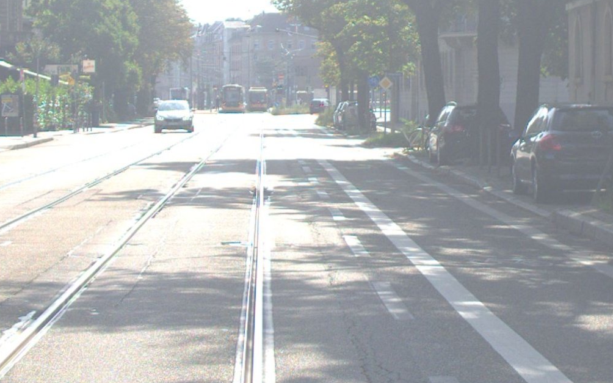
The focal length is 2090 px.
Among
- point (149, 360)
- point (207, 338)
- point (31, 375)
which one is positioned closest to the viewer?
point (31, 375)

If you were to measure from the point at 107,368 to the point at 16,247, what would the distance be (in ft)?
30.1

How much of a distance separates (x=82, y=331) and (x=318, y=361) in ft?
6.81

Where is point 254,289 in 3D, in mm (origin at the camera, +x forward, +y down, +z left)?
(16482, 764, 406)

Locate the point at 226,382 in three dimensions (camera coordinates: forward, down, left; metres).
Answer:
(11.20, 1.01, 0.42)

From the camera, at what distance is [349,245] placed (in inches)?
842

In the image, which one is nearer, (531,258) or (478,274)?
(478,274)

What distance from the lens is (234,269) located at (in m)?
18.4

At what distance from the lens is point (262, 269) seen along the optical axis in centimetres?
1857

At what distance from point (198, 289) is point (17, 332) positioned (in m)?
3.11

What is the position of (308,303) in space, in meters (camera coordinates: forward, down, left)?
(15.33, 0.82, -0.01)

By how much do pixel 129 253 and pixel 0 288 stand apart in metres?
4.08

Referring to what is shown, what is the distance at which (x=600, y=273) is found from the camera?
18750 millimetres

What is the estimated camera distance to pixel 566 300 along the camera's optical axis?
1603 centimetres

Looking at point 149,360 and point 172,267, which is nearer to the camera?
point 149,360

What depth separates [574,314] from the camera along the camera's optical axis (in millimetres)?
14978

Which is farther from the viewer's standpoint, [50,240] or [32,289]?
[50,240]

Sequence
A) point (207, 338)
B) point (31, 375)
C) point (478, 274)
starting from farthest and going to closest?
point (478, 274)
point (207, 338)
point (31, 375)

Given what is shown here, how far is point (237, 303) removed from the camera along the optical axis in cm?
1535

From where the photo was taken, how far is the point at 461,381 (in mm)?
11264

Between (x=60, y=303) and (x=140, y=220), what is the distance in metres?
10.00

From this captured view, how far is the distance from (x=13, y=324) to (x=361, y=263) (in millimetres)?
5772

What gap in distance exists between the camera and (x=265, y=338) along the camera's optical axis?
13282 mm
